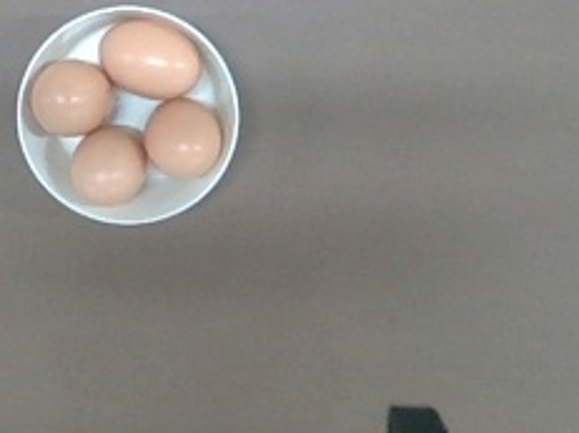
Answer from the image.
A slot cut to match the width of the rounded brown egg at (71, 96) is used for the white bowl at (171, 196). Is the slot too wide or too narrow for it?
too narrow

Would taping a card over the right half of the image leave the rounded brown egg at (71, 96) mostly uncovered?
yes

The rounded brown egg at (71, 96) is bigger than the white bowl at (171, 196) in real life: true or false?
false

